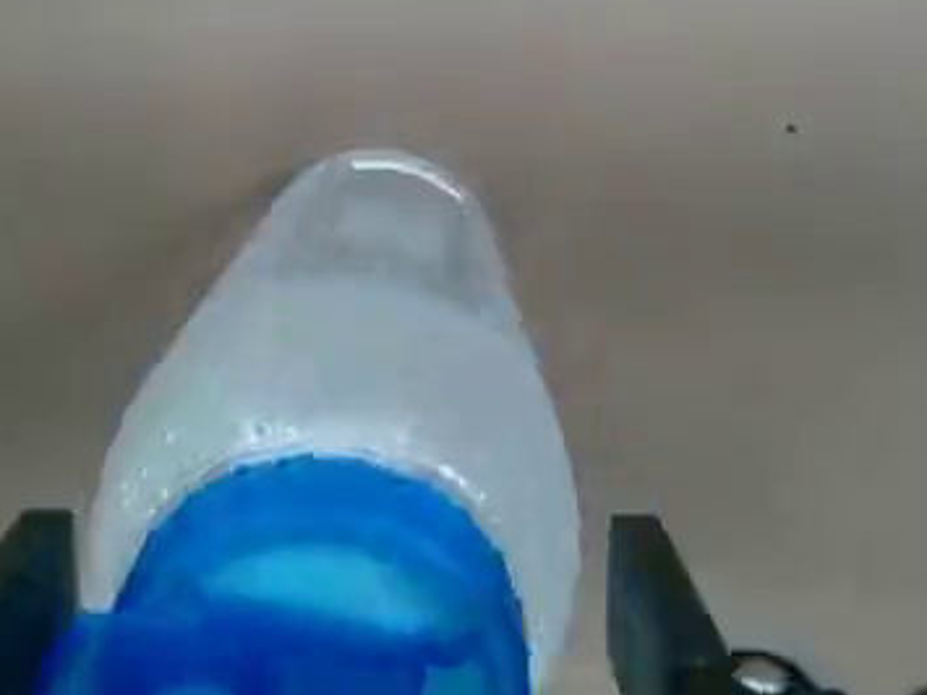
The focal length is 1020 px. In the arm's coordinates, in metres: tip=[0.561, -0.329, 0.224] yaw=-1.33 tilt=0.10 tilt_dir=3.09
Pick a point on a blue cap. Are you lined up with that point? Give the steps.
Blue cap: at (306, 654)
Going straight down, the gripper lands at: (347, 539)
Gap right in the image ≈ -0.001 m
Gap up in the image ≈ 0.003 m
Image right, in the arm's axes = (cos(yaw), sin(yaw)) = (cos(-1.33), sin(-1.33)) = (0.238, -0.971)
Image up, in the arm's axes = (-sin(yaw), cos(yaw)) = (0.971, 0.238)
Move = gap right · image right + gap up · image up = -0.001 · (0.238, -0.971) + 0.003 · (0.971, 0.238) = (0.003, 0.002) m
New position = tip + move = (0.561, -0.329) + (0.003, 0.002) = (0.564, -0.327) m
Distance to move = √(0.003² + 0.002²) = 0.004 m
Lined up (within 0.02 m)? 0.004 < 0.02, so yes
